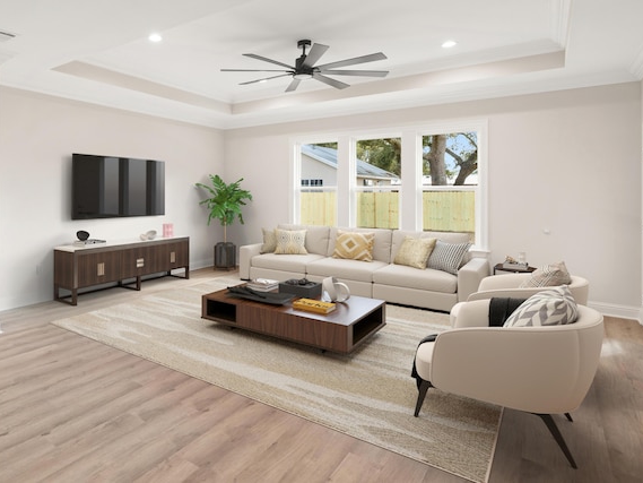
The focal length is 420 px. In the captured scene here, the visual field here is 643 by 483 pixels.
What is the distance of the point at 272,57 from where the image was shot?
4.99 metres

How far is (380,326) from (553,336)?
1942 mm

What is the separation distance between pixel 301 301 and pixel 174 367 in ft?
3.93

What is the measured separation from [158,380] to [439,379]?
1979 millimetres

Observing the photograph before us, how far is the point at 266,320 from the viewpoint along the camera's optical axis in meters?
3.75

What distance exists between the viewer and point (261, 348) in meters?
3.65

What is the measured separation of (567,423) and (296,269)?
12.7 ft

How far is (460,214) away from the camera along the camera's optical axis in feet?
19.1

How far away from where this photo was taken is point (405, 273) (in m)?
5.07

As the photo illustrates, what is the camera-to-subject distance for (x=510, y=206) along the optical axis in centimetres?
537

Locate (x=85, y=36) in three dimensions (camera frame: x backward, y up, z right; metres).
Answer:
(-3.46, 1.71, -1.97)

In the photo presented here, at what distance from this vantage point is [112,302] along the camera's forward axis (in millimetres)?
5146

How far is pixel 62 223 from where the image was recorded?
544cm

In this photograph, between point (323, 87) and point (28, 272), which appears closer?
point (28, 272)

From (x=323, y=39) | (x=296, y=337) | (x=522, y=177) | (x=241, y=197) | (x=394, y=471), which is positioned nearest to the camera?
(x=394, y=471)

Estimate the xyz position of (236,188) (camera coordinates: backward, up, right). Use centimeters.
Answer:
(-738, 94, -150)

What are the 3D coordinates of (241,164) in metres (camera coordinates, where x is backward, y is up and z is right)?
(-7.69, 1.41, -1.48)

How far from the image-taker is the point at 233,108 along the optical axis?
278 inches

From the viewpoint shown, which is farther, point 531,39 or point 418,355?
point 531,39

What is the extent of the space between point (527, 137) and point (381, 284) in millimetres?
2550

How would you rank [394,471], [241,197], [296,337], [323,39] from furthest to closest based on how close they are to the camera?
[241,197]
[323,39]
[296,337]
[394,471]

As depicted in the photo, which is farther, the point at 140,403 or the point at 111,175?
the point at 111,175

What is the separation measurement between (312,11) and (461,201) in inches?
128
